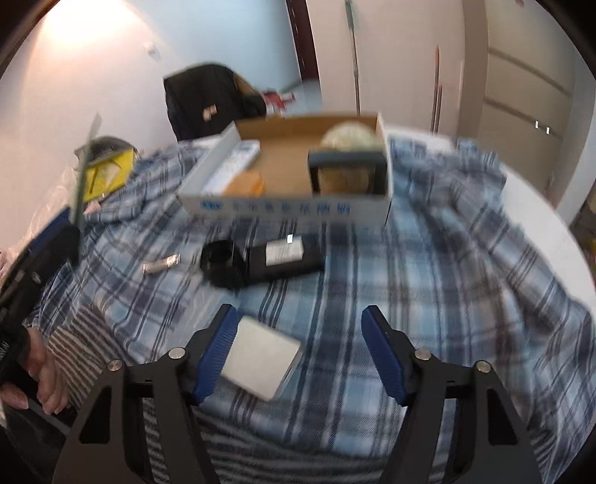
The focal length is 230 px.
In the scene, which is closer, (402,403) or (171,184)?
(402,403)

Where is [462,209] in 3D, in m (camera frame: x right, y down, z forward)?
(0.166, -0.040, 0.184)

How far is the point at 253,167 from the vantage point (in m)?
0.311

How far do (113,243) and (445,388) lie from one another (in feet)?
1.351

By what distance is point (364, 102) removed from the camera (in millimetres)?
1227

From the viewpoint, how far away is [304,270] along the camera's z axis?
0.619ft

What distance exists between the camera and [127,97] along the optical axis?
3.579 ft

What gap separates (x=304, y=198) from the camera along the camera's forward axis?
20.7 cm

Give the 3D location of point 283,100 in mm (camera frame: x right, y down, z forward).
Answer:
(-179, -1953, 2559)

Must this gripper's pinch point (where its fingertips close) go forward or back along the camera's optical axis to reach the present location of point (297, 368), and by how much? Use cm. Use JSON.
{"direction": "forward", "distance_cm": 2.1}

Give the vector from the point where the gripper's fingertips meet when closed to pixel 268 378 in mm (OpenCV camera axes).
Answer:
(-20, 47, 0)

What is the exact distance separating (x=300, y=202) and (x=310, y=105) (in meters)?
2.876

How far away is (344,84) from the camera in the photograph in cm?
118.2

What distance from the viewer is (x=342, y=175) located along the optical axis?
200 mm

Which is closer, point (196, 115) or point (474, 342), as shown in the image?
point (474, 342)

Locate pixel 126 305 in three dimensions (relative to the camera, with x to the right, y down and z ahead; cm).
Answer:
(-19.7, 6.6, 20.4)

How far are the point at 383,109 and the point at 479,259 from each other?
4.819ft

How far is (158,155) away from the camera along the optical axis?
0.429 metres

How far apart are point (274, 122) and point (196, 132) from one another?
1.254 metres

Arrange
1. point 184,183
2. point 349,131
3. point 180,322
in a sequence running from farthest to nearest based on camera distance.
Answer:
point 184,183 → point 349,131 → point 180,322

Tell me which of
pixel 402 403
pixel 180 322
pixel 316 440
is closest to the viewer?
pixel 402 403

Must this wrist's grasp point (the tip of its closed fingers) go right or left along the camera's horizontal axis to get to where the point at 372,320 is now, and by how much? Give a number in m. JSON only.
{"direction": "right", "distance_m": 0.033}

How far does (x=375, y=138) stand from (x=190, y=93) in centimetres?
139.7

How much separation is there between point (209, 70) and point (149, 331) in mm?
1445

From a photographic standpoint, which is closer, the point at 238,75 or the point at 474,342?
the point at 474,342

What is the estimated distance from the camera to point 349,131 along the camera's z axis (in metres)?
0.201

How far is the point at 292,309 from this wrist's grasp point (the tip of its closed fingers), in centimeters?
5.2
